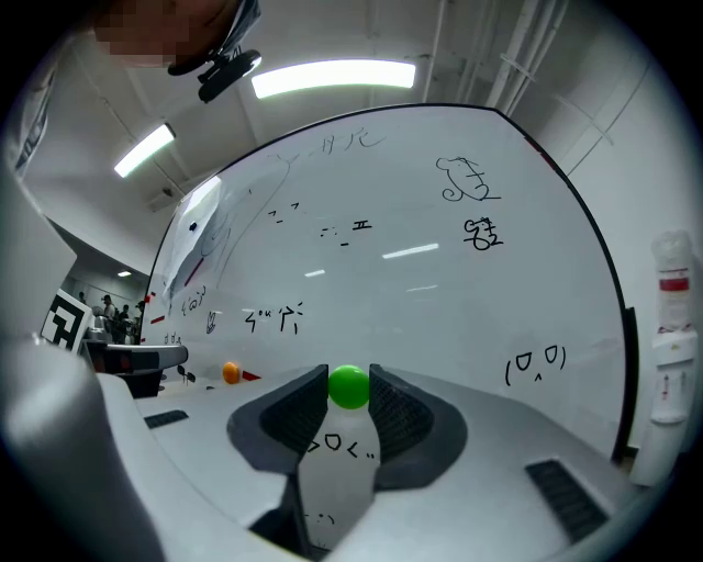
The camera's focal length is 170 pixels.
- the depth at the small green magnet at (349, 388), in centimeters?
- Approx. 10.3 centimeters
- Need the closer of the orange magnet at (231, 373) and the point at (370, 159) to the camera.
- The orange magnet at (231, 373)
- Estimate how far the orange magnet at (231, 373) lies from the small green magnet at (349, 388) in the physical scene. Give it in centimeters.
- Approx. 18.1 centimeters
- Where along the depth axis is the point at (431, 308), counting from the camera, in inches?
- Approx. 6.1 inches
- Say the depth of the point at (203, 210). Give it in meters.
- Approx. 0.351 meters
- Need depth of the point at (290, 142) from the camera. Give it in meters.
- Approx. 0.345 meters
